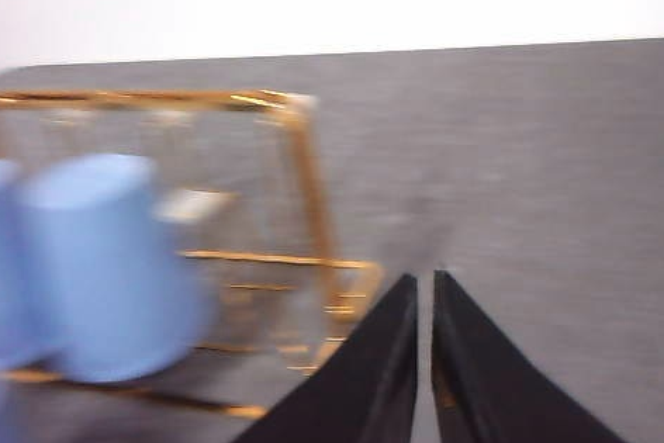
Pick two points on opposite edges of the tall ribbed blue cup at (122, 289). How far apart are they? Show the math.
Real size: about 12.4 cm
Opposite edges: (95, 155), (140, 374)
Apparent size = sqrt((140 - 95)^2 + (374 - 155)^2) = 224 px
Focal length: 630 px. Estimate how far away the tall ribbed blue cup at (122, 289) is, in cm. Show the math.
Depth = focal length * real size / apparent size = 630 * 12.4 / 224 = 34.9 cm
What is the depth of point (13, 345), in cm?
36.7
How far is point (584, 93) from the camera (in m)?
0.63
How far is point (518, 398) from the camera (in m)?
0.08
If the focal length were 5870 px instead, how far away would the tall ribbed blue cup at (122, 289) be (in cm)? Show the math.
Depth = focal length * real size / apparent size = 5870 * 12.4 / 224 = 324.9 cm
